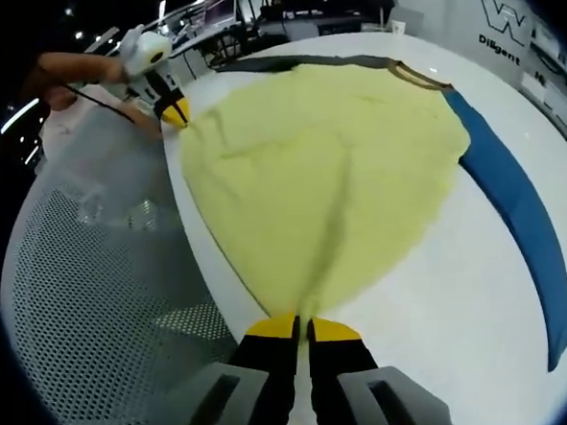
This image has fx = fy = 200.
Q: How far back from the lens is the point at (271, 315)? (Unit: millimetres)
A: 123
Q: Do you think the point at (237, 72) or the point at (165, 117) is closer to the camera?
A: point at (165, 117)
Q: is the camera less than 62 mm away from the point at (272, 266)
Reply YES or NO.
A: NO.
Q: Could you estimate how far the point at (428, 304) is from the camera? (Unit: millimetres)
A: 101
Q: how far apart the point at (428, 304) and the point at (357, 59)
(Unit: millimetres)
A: 438
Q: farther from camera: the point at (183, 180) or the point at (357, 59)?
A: point at (357, 59)
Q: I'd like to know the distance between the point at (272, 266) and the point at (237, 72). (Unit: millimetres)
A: 478
